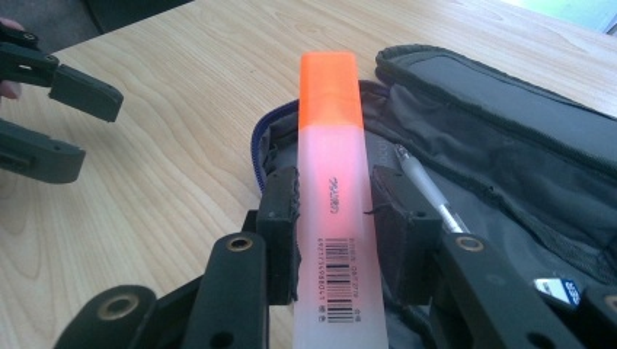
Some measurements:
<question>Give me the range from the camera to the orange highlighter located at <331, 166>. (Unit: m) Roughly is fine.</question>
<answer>0.10 m</answer>
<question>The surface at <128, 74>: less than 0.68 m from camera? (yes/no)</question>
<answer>yes</answer>
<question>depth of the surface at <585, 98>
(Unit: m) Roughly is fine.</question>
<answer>0.26 m</answer>
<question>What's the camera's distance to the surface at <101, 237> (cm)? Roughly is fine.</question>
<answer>20 cm</answer>
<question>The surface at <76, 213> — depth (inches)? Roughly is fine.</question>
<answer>8 in</answer>
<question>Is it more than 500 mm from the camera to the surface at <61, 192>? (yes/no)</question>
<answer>no</answer>
